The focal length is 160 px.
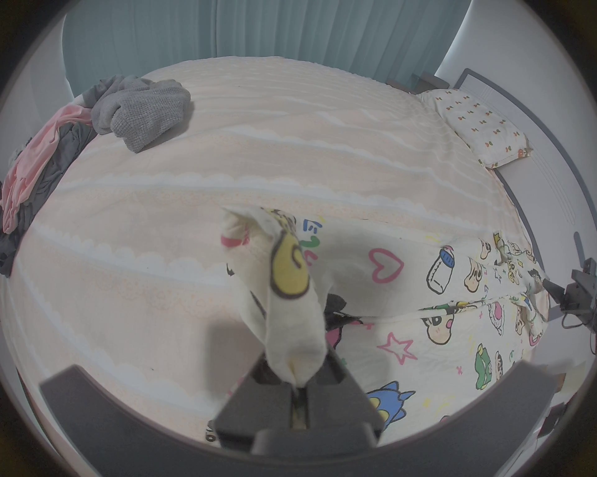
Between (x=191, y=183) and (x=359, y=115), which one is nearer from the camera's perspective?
(x=191, y=183)

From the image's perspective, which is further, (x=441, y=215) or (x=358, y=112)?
(x=358, y=112)

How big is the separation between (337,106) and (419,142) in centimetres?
17.4

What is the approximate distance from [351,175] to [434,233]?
0.342ft

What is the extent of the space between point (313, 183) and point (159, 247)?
0.130 metres

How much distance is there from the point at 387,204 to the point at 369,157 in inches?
2.82

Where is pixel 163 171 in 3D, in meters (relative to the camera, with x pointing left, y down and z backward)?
(0.128, -0.064, -0.119)

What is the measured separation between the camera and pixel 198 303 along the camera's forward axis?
0.081 m

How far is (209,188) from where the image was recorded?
118 millimetres

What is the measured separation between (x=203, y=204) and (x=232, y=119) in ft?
0.465

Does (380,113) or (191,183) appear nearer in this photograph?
(191,183)

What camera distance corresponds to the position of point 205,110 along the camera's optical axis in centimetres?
18.1

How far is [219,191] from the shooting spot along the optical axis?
0.118 meters

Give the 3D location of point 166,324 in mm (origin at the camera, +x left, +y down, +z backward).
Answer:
(77, 51, -72)

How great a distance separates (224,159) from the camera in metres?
0.134

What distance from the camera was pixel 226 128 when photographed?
15.7cm

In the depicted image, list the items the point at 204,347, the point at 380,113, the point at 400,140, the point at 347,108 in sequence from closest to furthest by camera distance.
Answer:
the point at 204,347, the point at 400,140, the point at 347,108, the point at 380,113

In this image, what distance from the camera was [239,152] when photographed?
0.141m

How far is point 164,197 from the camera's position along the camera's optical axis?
0.355 ft

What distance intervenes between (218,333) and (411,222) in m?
0.175

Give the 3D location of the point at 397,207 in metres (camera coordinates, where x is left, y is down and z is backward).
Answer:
(-0.095, -0.029, -0.137)

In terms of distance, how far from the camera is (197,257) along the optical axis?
93 millimetres

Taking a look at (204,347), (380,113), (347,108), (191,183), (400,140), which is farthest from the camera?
(380,113)
